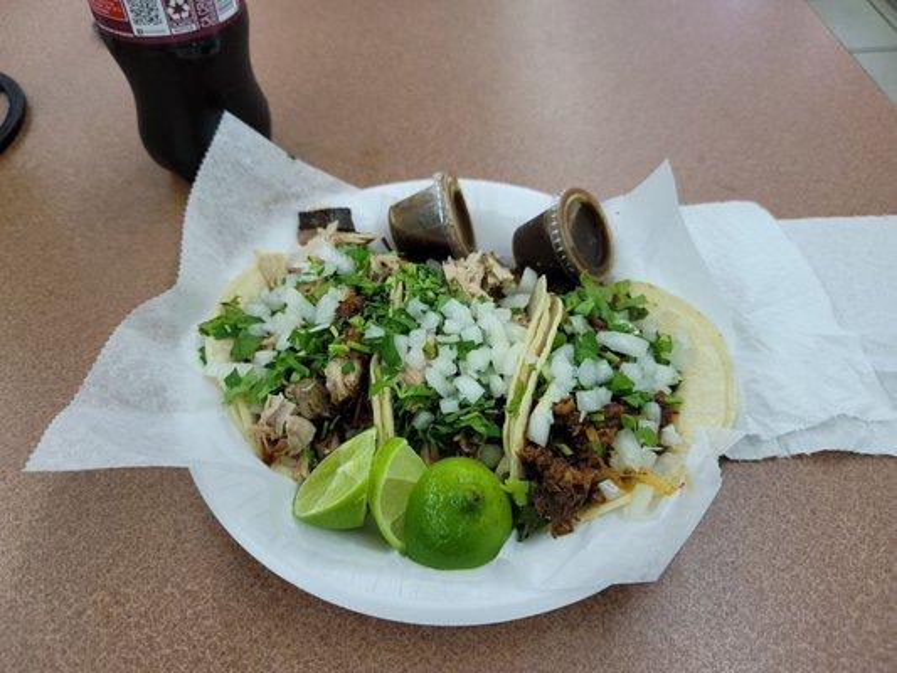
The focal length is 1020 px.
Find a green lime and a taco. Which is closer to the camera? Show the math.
Green lime: pixel (456, 515), depth ≈ 40.0 cm
Taco: pixel (613, 402), depth ≈ 46.9 cm
Comparison: 40.0 < 46.9
Closer: green lime
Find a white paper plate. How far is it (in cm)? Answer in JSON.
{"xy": [418, 584], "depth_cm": 41.2}
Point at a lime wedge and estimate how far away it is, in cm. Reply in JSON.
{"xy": [392, 488], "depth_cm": 42.9}
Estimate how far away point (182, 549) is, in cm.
47.4
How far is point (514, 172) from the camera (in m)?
0.697
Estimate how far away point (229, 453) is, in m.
0.451
